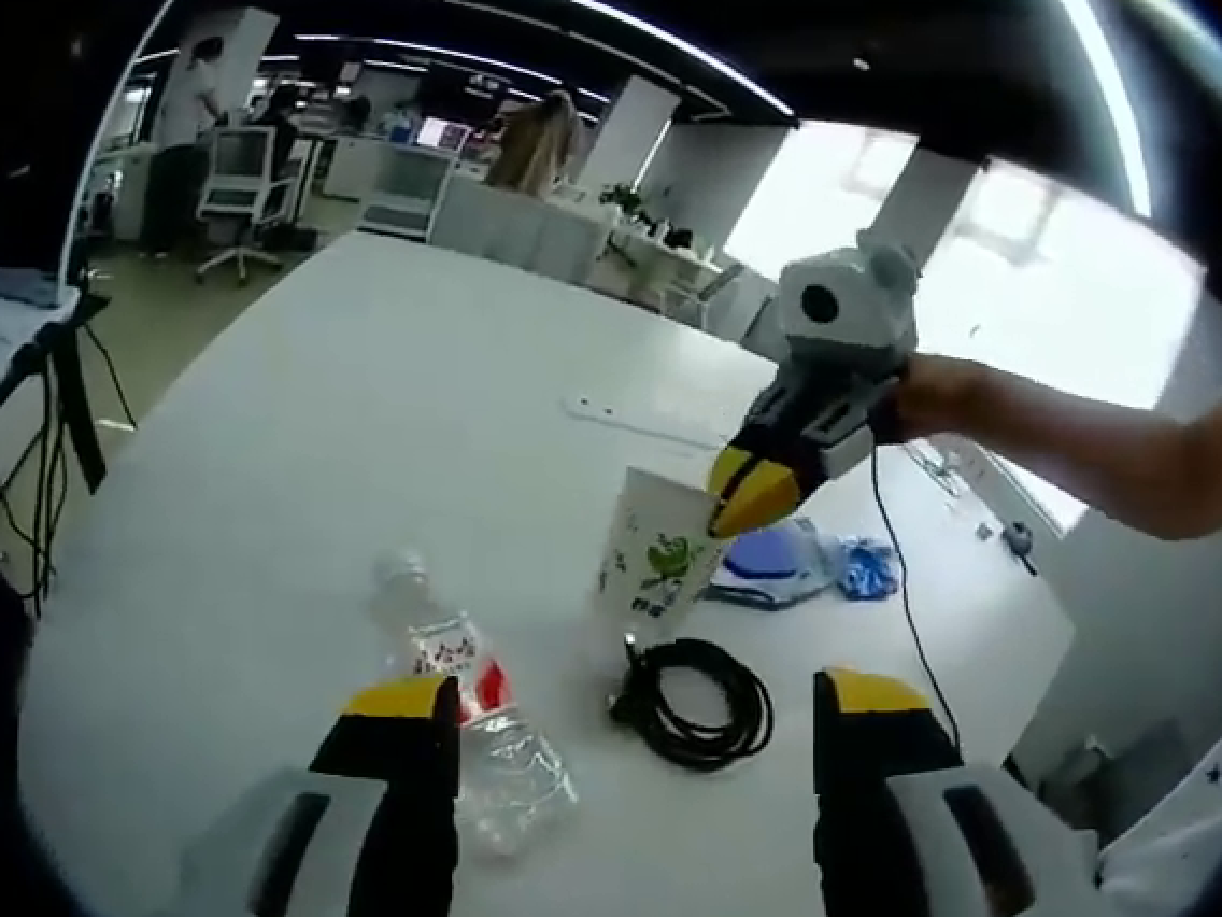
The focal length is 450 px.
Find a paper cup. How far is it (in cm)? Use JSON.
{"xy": [659, 560], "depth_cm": 23.5}
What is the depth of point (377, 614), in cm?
24.0
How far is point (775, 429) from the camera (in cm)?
24.5
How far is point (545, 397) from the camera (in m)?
0.537
